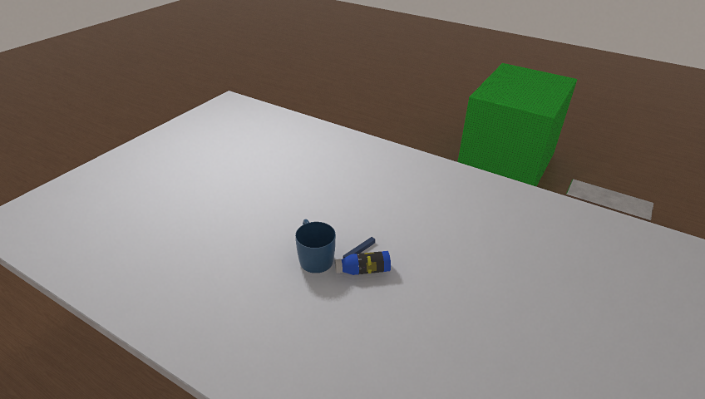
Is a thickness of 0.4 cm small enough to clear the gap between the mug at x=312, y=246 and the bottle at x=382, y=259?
Yes
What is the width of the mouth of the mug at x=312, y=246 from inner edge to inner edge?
8.5 cm
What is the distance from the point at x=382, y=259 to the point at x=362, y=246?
8.9 cm
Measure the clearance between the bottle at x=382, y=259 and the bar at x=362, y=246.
1.2 cm
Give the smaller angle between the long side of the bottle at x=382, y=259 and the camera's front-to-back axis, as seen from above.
80 deg
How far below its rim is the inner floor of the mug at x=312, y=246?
7.8 cm
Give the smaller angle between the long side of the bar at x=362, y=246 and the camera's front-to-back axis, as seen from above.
45 deg
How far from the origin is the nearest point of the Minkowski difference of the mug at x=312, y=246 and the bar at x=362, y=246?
2.0 cm
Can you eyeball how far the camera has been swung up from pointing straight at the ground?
53 deg
